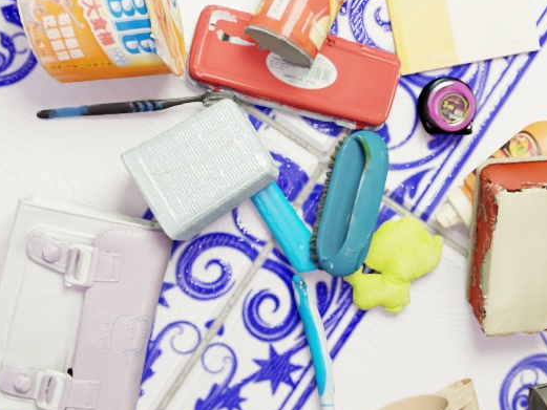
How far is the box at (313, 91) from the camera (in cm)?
92.4
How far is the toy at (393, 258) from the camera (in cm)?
95.3
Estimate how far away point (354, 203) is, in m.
0.888
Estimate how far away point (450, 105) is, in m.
0.925
